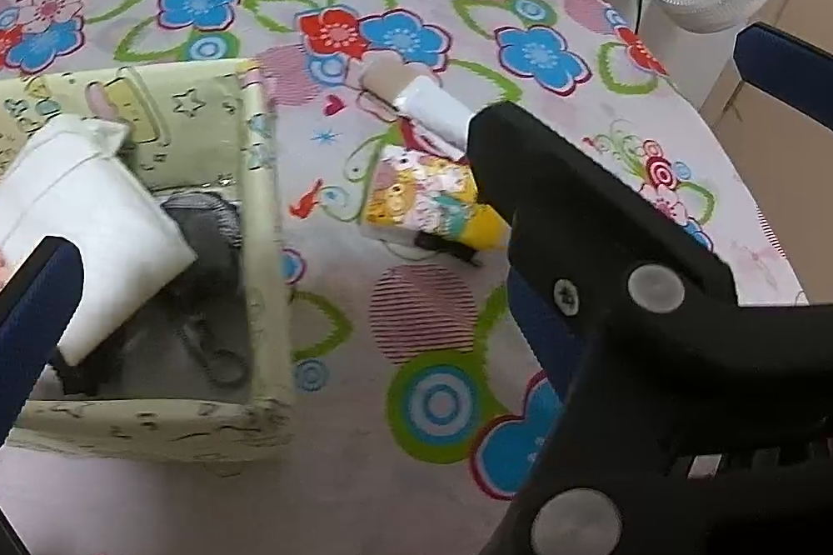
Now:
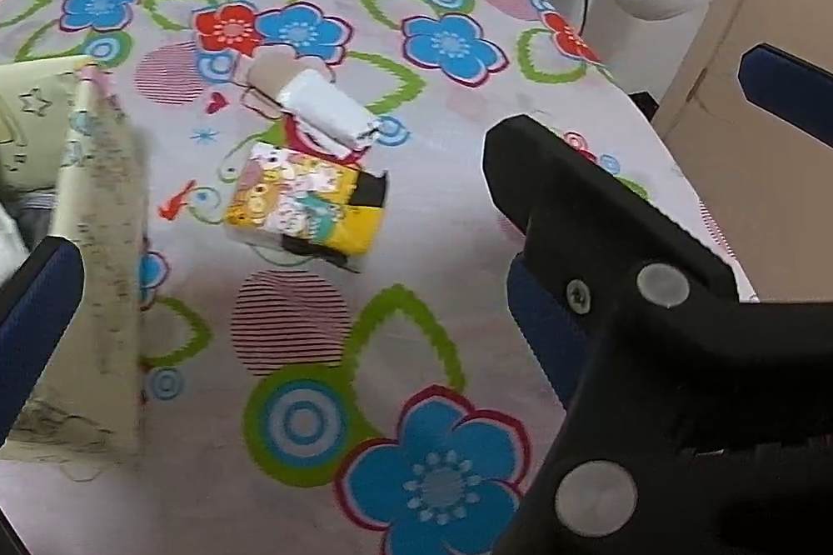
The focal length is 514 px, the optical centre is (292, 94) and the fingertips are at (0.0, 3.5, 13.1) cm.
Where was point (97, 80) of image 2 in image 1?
[263, 83]
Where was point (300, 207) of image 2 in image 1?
[435, 205]
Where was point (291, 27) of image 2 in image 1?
[394, 33]
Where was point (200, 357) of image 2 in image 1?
[342, 349]
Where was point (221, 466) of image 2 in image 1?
[366, 450]
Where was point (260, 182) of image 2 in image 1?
[396, 182]
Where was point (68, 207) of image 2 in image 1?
[265, 208]
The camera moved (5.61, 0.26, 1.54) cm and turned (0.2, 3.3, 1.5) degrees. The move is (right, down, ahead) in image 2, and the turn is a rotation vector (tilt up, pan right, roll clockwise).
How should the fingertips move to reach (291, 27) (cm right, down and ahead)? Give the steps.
Match in image 1: (394, 33)
Lens distortion: small
Without the rotation = (394, 33) rotated by (-0.2, -3.3, -1.5) degrees = (362, 33)
Parallax in x = 362 - 291 = 71 px
Pixels from centre = 362 - 292 = 70 px
Depth = (focal length * move right - pixels from centre * move ahead) / parallax = (514 * 5.61 - 70 * 1.54) / 71 = (2883.54 - 107.8) / 71 = 2775.74 / 71 = 39.1 cm
Right of the camera = (x - centre x) * depth / focal length = (291 - 292) * 39.1 / 514 = -0.1 cm
Down from the camera = (y - centre y) * depth / focal length = (27 - 94) * 39.1 / 514 = -5.1 cm
From the fingertips = (right, down, depth) - fingertips = (-0.1, -5.1, 39.1) - (0.0, 3.5, 13.1) = (-0.1, -8.6, 26.0) cm
Between the fingers? no
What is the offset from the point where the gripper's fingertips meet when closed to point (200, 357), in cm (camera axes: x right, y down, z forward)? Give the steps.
Match in image 1: (342, 349)
Lens distortion: too large to triangulate
Depth by eye ≈ 20.9 cm
Right of the camera ≈ -4.2 cm
Down from the camera ≈ 12.0 cm
From the fingertips = (right, down, depth) - fingertips = (-4.2, 12.0, 20.9) - (0.0, 3.5, 13.1) = (-4.2, 8.5, 7.8) cm
Between the fingers? no
